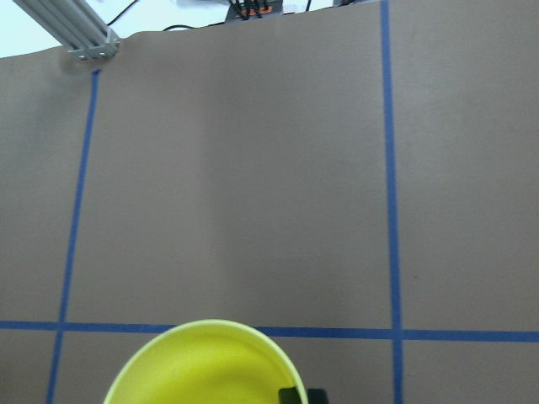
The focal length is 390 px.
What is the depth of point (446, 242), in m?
0.409
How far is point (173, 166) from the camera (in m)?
0.500
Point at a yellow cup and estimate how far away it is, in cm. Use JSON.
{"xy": [205, 361], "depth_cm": 21.2}
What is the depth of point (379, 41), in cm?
48.2
